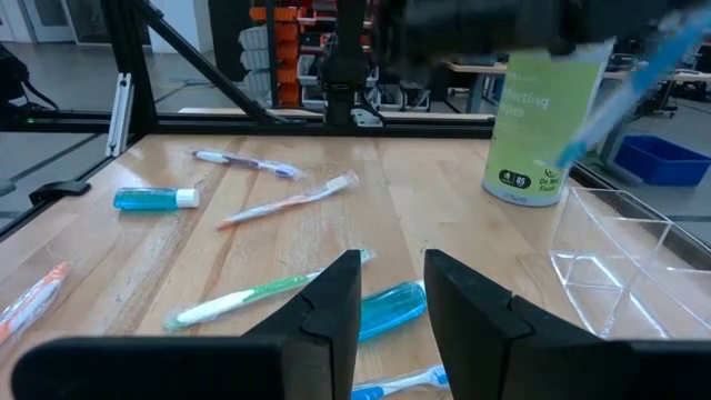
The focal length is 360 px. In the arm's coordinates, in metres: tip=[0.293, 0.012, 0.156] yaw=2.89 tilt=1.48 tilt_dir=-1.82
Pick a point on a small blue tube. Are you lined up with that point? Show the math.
Small blue tube: pixel (393, 306)
Going straight down, the gripper lands: below the image
Error right in the image: about 0.020 m
Error up in the image: about 0.136 m
Image right, in the arm's axes = (cos(yaw), sin(yaw)) = (cos(2.89), sin(2.89)) = (-0.969, 0.249)
Image up, in the arm's axes = (-sin(yaw), cos(yaw)) = (-0.249, -0.969)
Move = error right * image right + error up * image up = 0.020 * (-0.969, 0.249) + 0.136 * (-0.249, -0.969) = (-0.053, -0.127) m
New position = tip + move = (0.293, 0.012) + (-0.053, -0.127) = (0.240, -0.115) m
Length of the move = sqrt((-0.053)^2 + (-0.127)^2) = 0.138 m
Lined up (within 0.02 m)? 0.138 >= 0.02, so no
